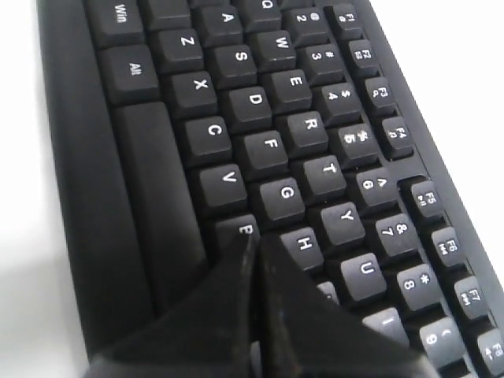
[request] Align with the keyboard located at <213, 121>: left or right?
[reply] Left, no doubt.
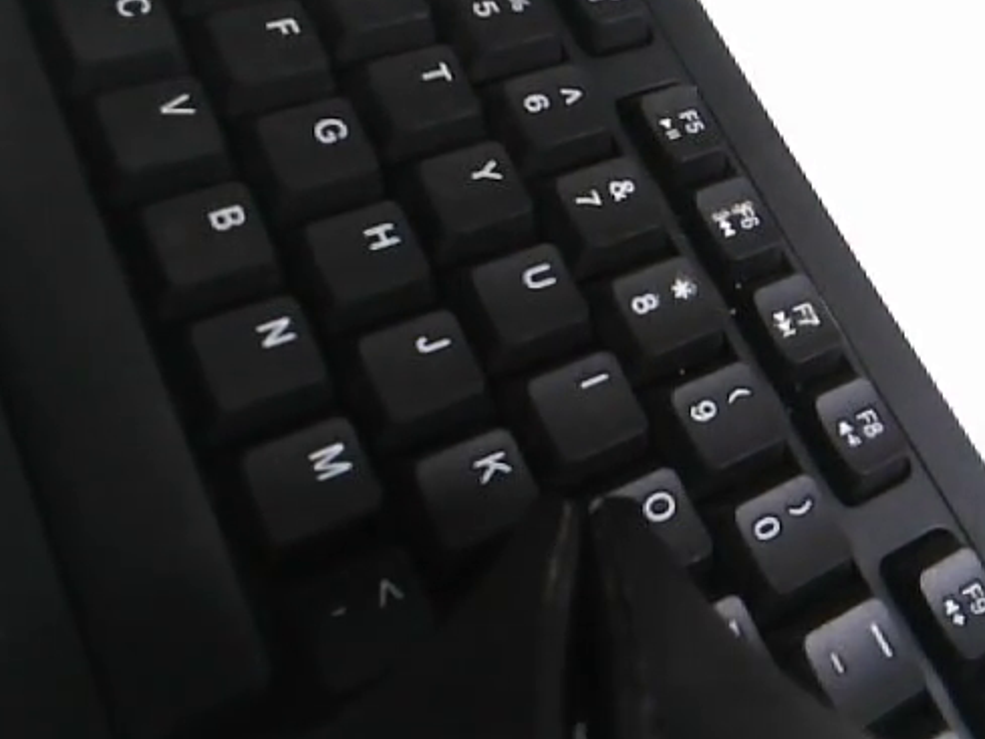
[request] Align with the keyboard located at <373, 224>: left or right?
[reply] Left, no doubt.
